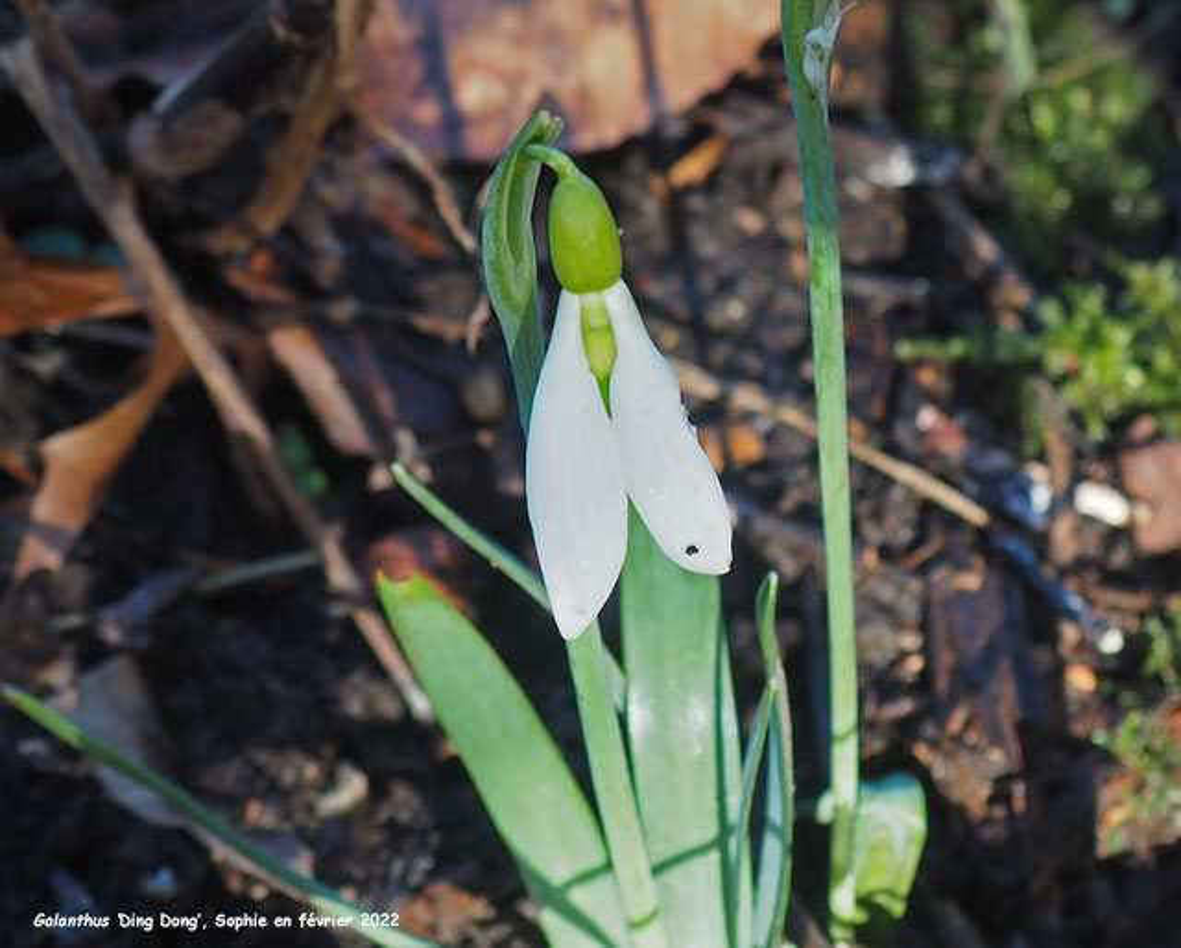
The strap-shaped green leaf located at x=512, y=766: how wide? -> I'd say 0.009 m.
How far is the snowdrop flower located at x=608, y=426 from where the picture was taken? -> Maybe 0.144 m.
What depth would a depth sensor at the camera report for the inner green-tipped segment located at x=598, y=342? -> 0.145 m or so.
Please estimate the real-world length of the snowdrop flower located at x=608, y=426, taking its longest visible dimension. -> I'd guess 0.038 m.
Let me know the length of the outer white petal located at x=572, y=480. -> Around 0.028 m, longest side.
How far would I have to move to get from the inner green-tipped segment located at x=598, y=342 to the snowdrop flower located at x=608, y=426 in a straight line? -> 0.007 m or so.
How far does the outer white petal located at x=572, y=480 lie from the point of view of this shot? -> 0.144 m.
